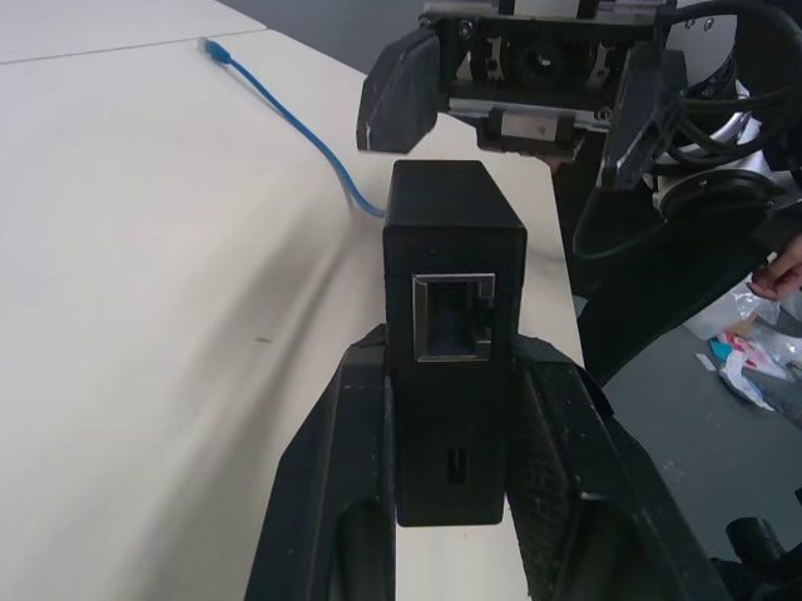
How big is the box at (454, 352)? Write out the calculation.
Physical size ≈ 7.4 cm
Edge pixels: (454, 162), (454, 523)
Size in pixels = 523 - 162 = 361 px
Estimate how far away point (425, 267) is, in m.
0.075
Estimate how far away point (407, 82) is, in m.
0.145
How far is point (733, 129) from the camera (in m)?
0.246
